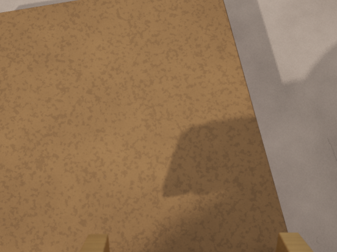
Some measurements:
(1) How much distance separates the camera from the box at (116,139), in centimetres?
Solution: Approx. 16.0 centimetres
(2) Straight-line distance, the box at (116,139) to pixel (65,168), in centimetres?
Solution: Approx. 3.0 centimetres
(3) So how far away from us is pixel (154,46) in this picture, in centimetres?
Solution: Approx. 17.3 centimetres
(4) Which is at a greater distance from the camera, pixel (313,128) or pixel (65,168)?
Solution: Pixel (313,128)
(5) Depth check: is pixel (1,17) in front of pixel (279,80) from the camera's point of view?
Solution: Yep
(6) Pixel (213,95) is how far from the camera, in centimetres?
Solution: Approx. 16.8 centimetres
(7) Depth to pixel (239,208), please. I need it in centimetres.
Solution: Approx. 15.5 centimetres
